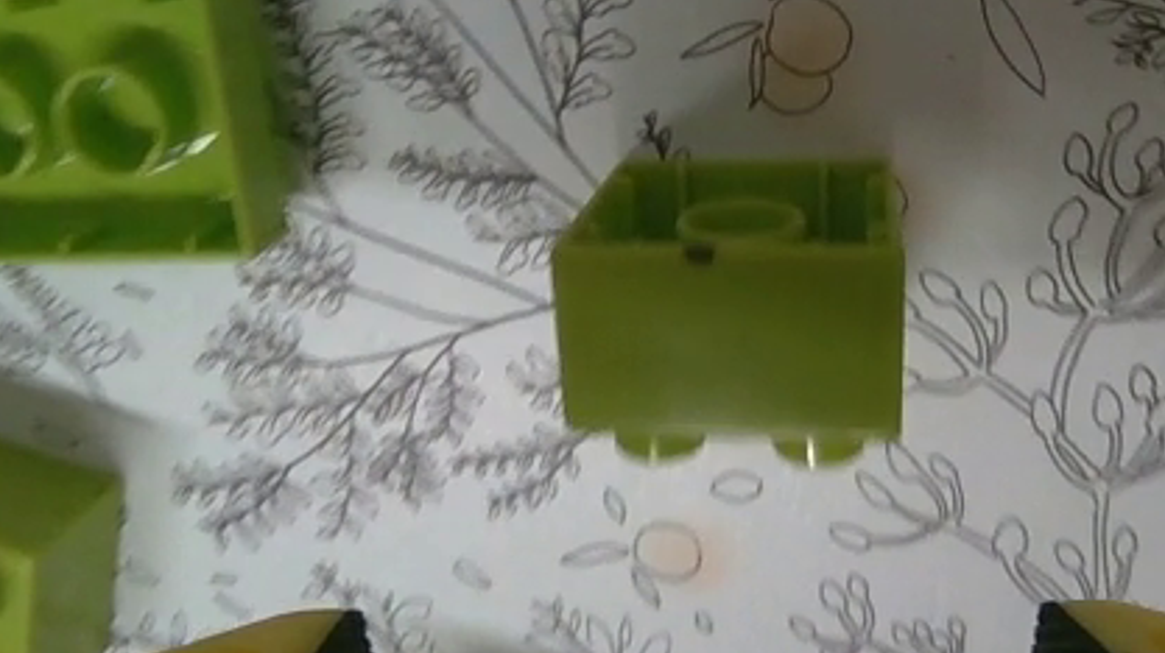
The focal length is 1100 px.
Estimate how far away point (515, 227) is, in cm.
13.1
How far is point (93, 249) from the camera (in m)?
0.12
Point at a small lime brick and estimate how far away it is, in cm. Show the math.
Position in the image: (733, 299)
Endpoints: (553, 306), (902, 311)
Apparent size = √((902 - 553)² + (311 - 306)²) = 349 px
Real size ≈ 3.1 cm
Depth = focal length · real size / apparent size = 1100 · 3.1 / 349 = 9.8 cm
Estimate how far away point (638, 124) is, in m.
0.12
